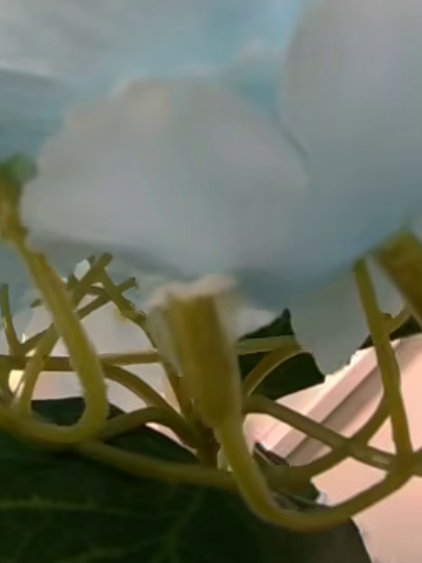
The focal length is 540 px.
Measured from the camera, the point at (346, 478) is 0.583 metres away.
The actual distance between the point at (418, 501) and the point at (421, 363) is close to 0.153 metres.
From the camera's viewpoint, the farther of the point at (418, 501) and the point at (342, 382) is the point at (342, 382).
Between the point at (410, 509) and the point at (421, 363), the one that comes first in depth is the point at (410, 509).
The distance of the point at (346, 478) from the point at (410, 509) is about 0.089 metres.
